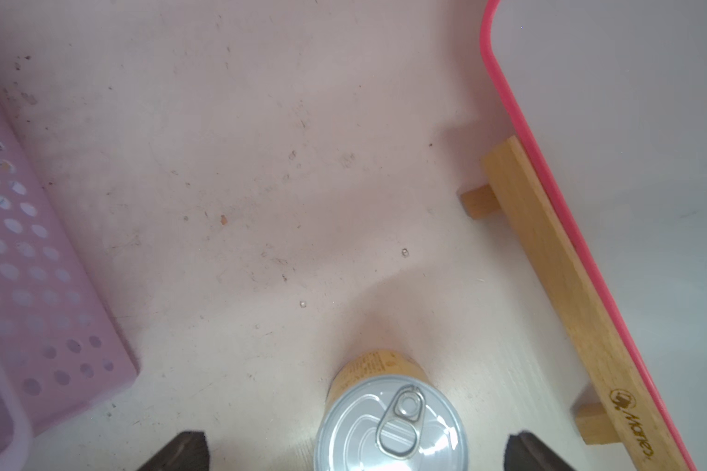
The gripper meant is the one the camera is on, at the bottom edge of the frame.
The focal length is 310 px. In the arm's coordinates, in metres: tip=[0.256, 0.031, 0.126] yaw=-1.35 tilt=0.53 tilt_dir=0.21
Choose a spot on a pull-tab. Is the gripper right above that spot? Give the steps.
Pull-tab: at (403, 418)
Spot straight below the gripper: (364, 391)
Offset right in the picture: about 0.020 m
Offset up in the picture: about -0.012 m
Picture right, in the arm's axes = (cos(yaw), sin(yaw)) = (cos(-1.35), sin(-1.35)) = (0.219, -0.976)
Picture up, in the arm's axes = (-sin(yaw), cos(yaw)) = (0.976, 0.219)
Move = offset right * picture right + offset up * picture up = 0.020 * (0.219, -0.976) + (-0.012) * (0.976, 0.219) = (-0.007, -0.022) m
Target = tip + move = (0.256, 0.031) + (-0.007, -0.022) = (0.249, 0.009) m
Length of the move = sqrt((-0.007)^2 + (-0.022)^2) = 0.023 m
Lined up (within 0.02 m)? 0.023 >= 0.02, so no
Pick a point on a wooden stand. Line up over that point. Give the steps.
Wooden stand: at (625, 420)
Spot straight below the gripper: (364, 391)
Offset right in the picture: about 0.135 m
Offset up in the picture: about -0.014 m
Picture right, in the arm's axes = (cos(yaw), sin(yaw)) = (cos(-1.35), sin(-1.35)) = (0.219, -0.976)
Picture up, in the arm's axes = (-sin(yaw), cos(yaw)) = (0.976, 0.219)
Move = offset right * picture right + offset up * picture up = 0.135 * (0.219, -0.976) + (-0.014) * (0.976, 0.219) = (0.016, -0.135) m
Target = tip + move = (0.256, 0.031) + (0.016, -0.135) = (0.272, -0.104) m
Length of the move = sqrt(0.016^2 + (-0.135)^2) = 0.136 m
Lined up already (within 0.02 m)? 0.136 >= 0.02, so no
